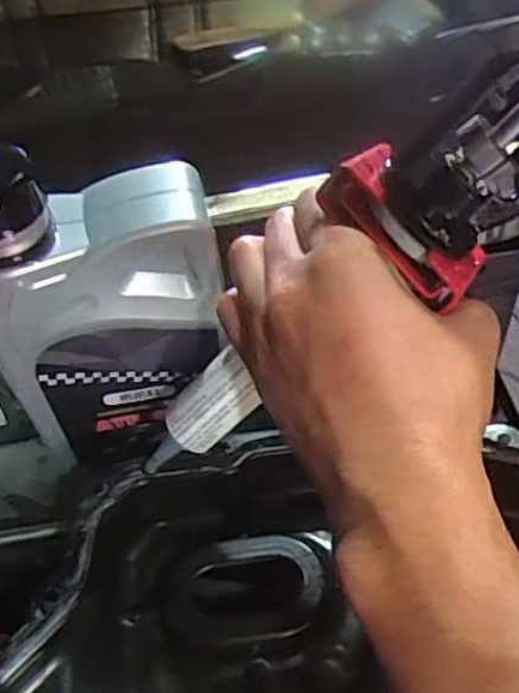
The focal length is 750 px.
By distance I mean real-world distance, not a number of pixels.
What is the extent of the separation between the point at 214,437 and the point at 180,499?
3.52 inches

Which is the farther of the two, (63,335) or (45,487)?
(45,487)

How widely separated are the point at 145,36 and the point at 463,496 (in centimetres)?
59.5

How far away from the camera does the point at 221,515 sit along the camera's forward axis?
1.407ft

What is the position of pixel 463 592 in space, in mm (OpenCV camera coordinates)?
(60, 73, 216)

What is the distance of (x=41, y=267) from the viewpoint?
1.065 ft

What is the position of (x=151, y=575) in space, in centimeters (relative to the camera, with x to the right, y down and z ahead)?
(-6.1, 13.0, 41.5)

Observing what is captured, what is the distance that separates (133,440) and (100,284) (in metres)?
0.137

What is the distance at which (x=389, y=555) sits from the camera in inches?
9.16

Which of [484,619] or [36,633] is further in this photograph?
[36,633]

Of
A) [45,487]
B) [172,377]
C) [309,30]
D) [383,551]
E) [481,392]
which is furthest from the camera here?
[309,30]

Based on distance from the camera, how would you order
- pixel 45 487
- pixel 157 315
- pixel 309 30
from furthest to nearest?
pixel 309 30 → pixel 45 487 → pixel 157 315

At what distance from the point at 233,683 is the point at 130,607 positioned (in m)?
0.073

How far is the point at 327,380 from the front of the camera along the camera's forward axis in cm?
25.9

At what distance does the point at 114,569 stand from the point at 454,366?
24.9cm

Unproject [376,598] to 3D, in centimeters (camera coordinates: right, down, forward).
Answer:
(3.8, 8.1, 23.3)

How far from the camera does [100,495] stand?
40.1 centimetres

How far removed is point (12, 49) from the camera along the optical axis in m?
0.703

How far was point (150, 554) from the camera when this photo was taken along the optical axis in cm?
42.1

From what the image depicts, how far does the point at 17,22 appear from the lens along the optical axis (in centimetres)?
68.4

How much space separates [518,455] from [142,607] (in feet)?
0.722

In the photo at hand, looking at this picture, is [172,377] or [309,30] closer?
[172,377]

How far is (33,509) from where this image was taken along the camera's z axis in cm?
47.2
